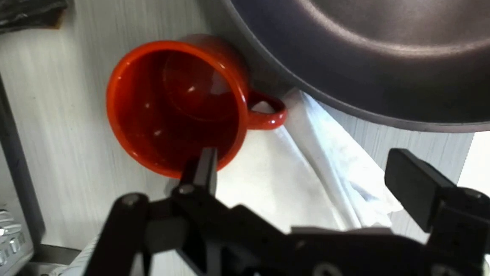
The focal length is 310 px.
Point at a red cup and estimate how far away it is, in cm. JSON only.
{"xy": [181, 98], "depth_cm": 27.5}
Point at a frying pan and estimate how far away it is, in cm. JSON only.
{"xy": [388, 39], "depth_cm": 22.6}
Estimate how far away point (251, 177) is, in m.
0.255
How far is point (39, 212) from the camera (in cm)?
36.2
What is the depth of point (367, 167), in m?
0.263
